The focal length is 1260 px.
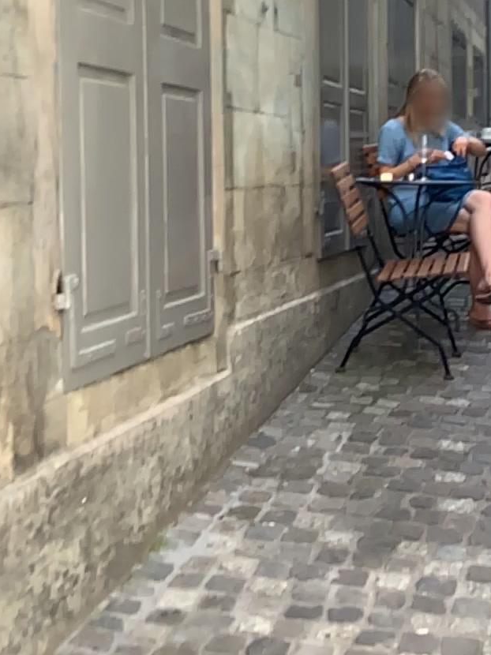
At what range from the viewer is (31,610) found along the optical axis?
282 centimetres

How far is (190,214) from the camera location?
379cm

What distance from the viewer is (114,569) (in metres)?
3.29

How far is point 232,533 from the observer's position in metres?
3.58

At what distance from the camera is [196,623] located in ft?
10.0

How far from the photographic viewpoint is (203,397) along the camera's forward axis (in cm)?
388

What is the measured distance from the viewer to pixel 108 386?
3.24 m

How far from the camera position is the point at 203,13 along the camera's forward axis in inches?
150

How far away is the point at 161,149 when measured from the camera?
11.6 ft
